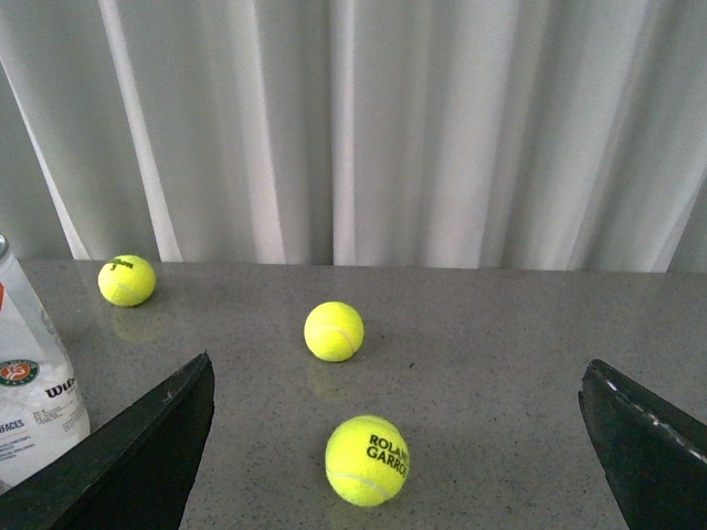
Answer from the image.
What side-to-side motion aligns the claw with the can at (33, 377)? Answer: 25.0 cm left.
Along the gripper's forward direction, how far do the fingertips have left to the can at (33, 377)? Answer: 16.8 cm.
